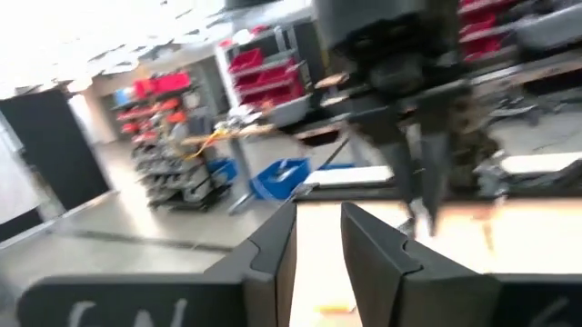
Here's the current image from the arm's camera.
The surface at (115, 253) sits 2.67 m from the camera.
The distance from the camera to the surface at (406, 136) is 0.18 m.
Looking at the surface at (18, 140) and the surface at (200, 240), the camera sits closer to the surface at (200, 240).
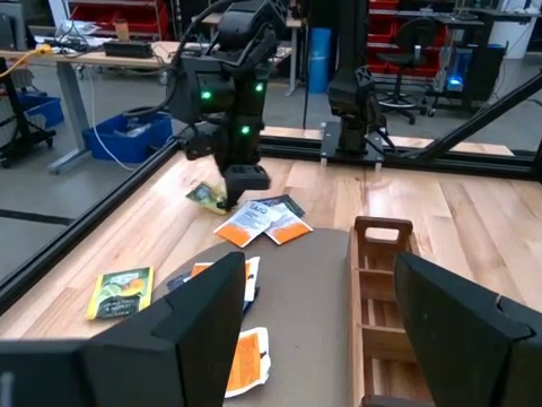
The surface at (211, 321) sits 0.07 m from the camera.
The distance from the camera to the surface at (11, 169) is 2.63 m.
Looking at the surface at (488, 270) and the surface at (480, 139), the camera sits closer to the surface at (488, 270).
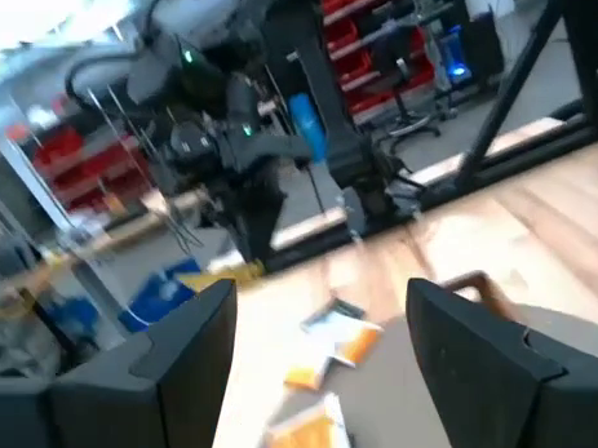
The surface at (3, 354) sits 2.56 m from the camera.
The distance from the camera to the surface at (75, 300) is 3.31 m.
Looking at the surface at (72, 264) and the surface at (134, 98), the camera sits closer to the surface at (134, 98).
